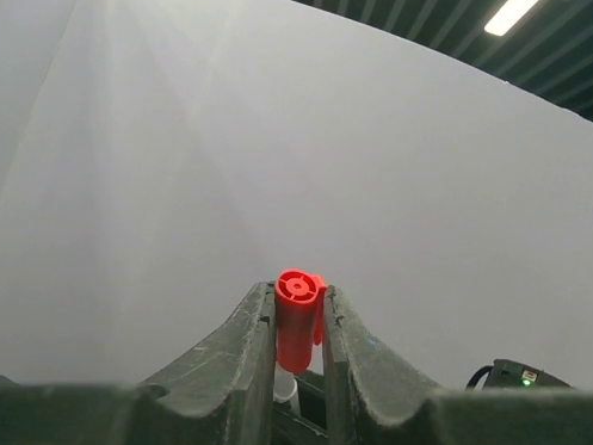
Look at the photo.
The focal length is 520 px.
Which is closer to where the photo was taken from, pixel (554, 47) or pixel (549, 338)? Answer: pixel (549, 338)
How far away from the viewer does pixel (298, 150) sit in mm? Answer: 780 millimeters
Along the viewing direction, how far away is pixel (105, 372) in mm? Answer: 754 millimeters
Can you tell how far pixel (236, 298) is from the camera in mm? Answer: 763 millimeters
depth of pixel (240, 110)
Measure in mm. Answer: 784 millimeters
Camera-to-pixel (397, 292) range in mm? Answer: 767 millimeters
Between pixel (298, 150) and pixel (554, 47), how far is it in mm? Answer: 2953 millimeters
